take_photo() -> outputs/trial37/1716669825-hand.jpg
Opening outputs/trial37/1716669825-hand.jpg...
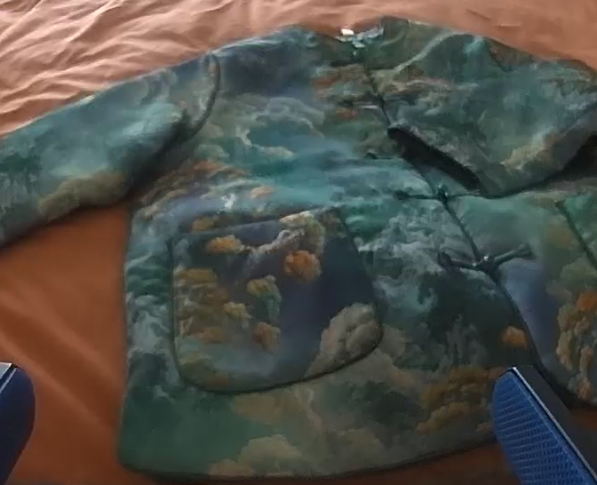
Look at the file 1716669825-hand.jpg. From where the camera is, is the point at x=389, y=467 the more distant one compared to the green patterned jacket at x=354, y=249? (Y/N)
N.

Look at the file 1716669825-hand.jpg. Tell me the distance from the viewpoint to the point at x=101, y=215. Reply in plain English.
Roughly 472 mm from the viewpoint.

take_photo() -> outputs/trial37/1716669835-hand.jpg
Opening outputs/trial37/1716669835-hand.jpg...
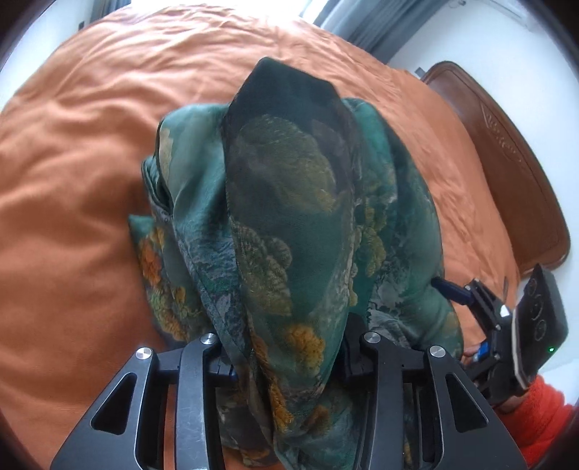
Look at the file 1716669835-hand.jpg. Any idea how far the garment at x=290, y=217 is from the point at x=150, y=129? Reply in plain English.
Roughly 183 mm in a straight line.

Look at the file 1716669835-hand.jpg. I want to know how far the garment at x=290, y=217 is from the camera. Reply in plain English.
Looks like 64 mm.

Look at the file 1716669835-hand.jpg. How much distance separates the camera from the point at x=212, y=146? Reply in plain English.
Close to 117 mm.

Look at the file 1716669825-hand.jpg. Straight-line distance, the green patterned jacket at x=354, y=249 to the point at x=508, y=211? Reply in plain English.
I'd say 141 mm.

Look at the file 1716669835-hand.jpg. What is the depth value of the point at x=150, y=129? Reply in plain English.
That's 157 mm.

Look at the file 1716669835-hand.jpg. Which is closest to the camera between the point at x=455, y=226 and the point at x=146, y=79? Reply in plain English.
Pretty sure it's the point at x=146, y=79.

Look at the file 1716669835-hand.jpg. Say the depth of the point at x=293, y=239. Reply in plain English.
The point at x=293, y=239 sits about 65 mm away.

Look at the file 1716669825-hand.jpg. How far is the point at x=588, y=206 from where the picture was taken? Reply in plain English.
441 mm or so.

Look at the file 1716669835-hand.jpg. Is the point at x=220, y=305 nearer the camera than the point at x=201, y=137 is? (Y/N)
Y.

